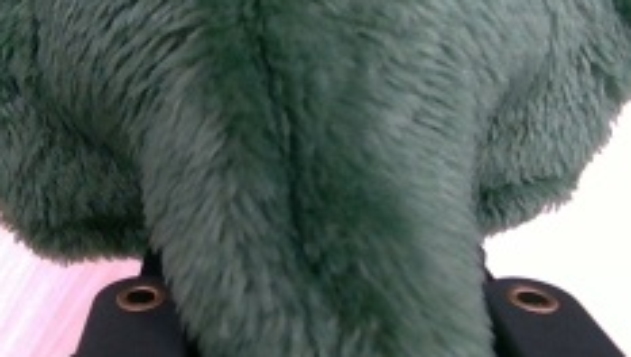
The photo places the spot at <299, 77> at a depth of 6.5 centimetres.
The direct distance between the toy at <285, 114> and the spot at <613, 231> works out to 27.4 centimetres.
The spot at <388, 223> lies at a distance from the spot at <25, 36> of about 5.1 centimetres.
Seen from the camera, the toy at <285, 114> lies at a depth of 6.6 centimetres.
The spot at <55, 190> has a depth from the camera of 8.2 centimetres.
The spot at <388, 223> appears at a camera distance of 6.6 centimetres.
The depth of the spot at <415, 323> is 6.5 centimetres.
